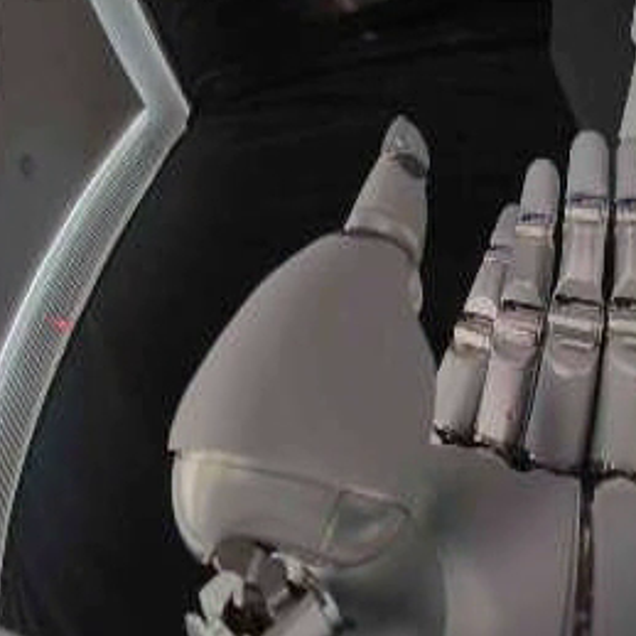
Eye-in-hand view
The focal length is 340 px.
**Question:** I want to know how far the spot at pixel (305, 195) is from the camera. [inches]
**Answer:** About 40.3 in.

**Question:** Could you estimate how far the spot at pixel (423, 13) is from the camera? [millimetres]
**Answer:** About 951 mm.

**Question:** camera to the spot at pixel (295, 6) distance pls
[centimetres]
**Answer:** About 112.6 cm.

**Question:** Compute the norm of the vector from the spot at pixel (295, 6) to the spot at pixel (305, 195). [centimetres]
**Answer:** About 70.8 cm.

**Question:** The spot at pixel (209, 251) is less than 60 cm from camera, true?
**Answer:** No.

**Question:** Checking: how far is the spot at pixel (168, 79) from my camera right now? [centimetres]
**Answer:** About 157.9 cm.

